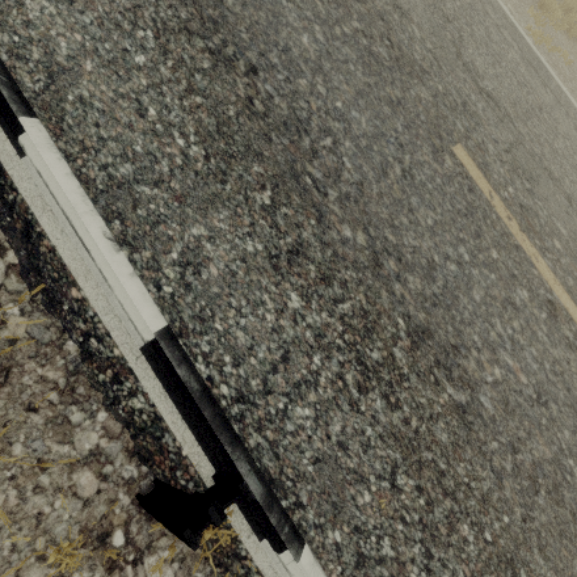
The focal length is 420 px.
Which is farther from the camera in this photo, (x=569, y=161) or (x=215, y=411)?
(x=569, y=161)

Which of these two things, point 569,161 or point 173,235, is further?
point 569,161

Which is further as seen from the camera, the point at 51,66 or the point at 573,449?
the point at 573,449

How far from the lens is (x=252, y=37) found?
3.31m

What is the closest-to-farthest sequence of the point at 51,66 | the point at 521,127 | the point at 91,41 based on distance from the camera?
the point at 51,66 < the point at 91,41 < the point at 521,127

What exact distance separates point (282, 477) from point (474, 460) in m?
1.52

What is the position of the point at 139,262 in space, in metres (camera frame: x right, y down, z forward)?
(-0.89, -0.16, 2.44)

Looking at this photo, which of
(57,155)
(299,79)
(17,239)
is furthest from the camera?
(299,79)

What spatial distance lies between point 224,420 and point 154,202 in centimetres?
150

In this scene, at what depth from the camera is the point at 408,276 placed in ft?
11.2

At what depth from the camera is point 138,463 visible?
2317mm

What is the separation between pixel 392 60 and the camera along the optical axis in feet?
13.6

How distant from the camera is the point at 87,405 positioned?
7.37 ft

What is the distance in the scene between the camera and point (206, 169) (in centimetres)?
279

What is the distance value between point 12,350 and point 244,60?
2642 mm

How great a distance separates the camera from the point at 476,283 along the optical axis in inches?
149

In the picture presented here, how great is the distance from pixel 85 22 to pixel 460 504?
4161 mm

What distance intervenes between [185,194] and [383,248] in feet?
5.28

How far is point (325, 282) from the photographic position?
3.02m

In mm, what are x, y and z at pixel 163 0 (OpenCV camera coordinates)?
(-968, -2226, 2980)

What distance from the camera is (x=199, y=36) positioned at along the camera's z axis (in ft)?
10.0

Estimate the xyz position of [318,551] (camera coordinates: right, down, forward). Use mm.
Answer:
(154, 1469, 2546)

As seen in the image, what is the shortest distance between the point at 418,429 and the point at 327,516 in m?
0.89
